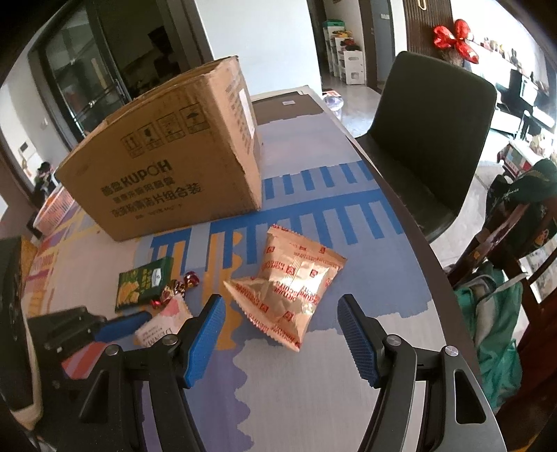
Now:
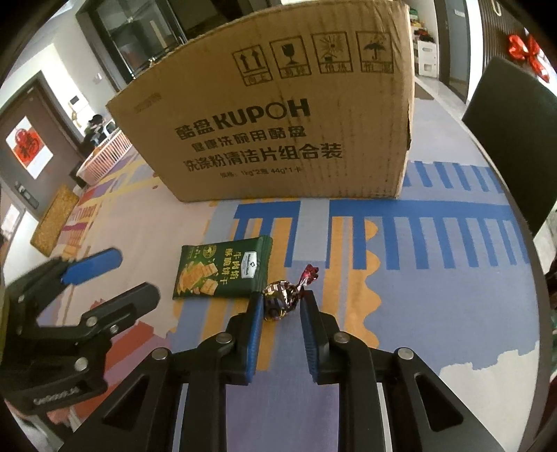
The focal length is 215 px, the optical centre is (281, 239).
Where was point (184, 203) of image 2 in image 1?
[118, 242]
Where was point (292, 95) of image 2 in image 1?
[158, 159]
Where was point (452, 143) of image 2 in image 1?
[326, 149]
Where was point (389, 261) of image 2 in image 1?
[248, 258]
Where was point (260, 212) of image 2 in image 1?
[166, 240]
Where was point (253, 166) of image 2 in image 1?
[153, 208]
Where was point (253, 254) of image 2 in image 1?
[158, 270]
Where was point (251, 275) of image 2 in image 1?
[157, 284]
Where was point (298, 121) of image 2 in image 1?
[167, 174]
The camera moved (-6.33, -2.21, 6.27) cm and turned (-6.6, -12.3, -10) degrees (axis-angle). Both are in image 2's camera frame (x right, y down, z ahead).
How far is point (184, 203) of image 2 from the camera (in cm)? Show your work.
In image 1: (118, 242)
Lens distortion: too large to triangulate
Estimated depth ≈ 23.5 cm
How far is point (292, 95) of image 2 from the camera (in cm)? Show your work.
In image 1: (158, 159)
Lens distortion: too large to triangulate
Estimated depth ≈ 10.0 cm
